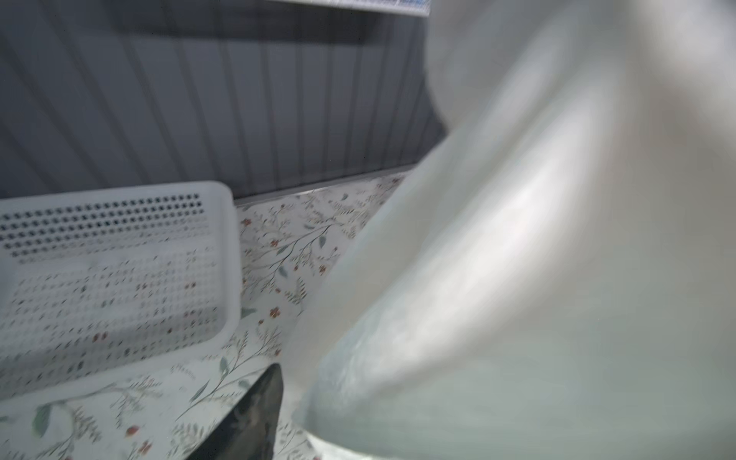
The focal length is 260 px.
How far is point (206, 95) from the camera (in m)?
0.413
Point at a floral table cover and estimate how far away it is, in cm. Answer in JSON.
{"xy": [151, 416], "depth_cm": 31.6}
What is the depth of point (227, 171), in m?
0.522
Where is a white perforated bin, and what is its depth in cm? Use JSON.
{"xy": [121, 262], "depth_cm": 42.2}
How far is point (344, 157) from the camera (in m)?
0.635
